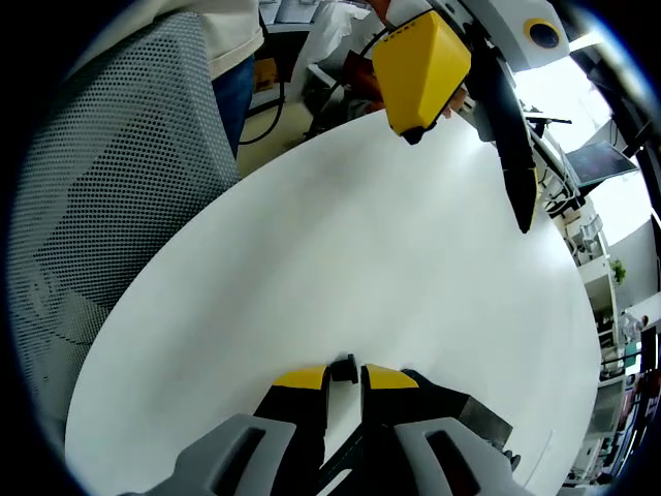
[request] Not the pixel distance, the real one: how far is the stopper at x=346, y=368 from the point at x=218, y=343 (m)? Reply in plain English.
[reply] From the stopper at x=346, y=368 to the point at x=218, y=343 it is 0.078m.
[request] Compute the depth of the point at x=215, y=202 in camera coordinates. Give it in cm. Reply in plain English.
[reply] Measured from the camera, the point at x=215, y=202 is 14.1cm away.
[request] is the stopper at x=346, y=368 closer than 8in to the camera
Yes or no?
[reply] yes
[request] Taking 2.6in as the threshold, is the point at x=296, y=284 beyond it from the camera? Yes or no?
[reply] yes
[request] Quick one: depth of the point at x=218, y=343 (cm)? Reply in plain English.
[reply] From where the picture was taken, the point at x=218, y=343 is about 11.0cm away.
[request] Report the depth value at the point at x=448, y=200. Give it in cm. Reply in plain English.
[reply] The range from the camera to the point at x=448, y=200 is 21.2cm.
